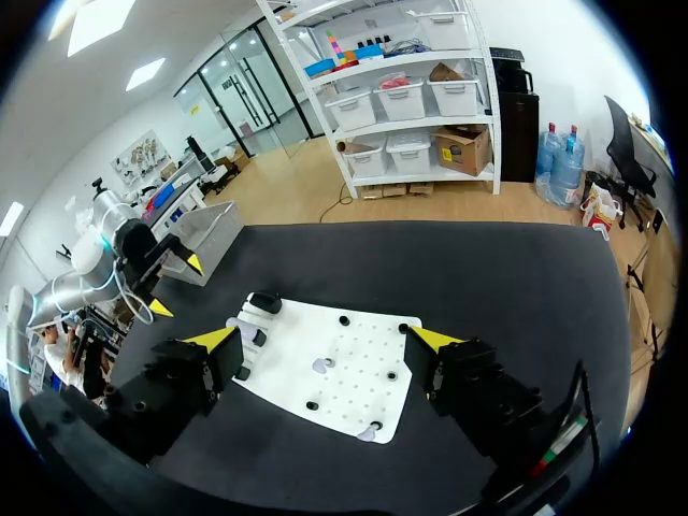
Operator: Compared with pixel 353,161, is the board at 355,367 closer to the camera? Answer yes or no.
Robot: Yes
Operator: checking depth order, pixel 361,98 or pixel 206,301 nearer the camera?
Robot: Pixel 206,301
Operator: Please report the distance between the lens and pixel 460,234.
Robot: 0.32 meters
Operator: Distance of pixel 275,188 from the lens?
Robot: 2.57 meters
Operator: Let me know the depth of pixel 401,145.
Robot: 1.36 meters
